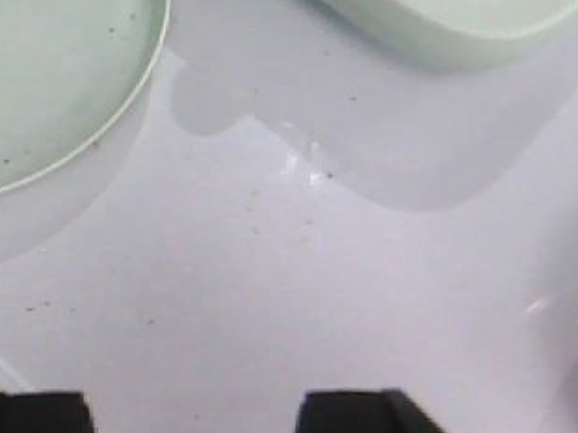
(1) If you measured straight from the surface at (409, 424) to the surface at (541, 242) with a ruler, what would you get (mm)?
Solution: around 279 mm
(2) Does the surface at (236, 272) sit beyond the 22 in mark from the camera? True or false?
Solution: false
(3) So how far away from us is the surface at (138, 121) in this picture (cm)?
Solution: around 35.8 cm
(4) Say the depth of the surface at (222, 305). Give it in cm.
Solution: around 33.7 cm
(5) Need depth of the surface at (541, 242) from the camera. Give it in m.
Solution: around 0.368 m
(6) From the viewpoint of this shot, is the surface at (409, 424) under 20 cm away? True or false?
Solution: true
